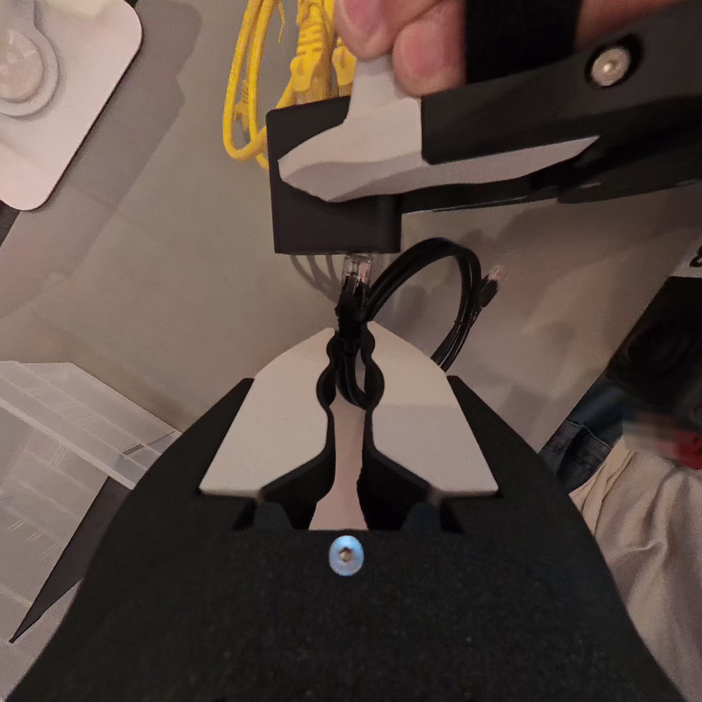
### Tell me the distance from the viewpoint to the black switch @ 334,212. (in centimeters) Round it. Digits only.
11

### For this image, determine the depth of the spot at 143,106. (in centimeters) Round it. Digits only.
29

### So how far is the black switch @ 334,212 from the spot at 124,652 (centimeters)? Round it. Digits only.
12

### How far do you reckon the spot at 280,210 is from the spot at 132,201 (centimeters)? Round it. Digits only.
28

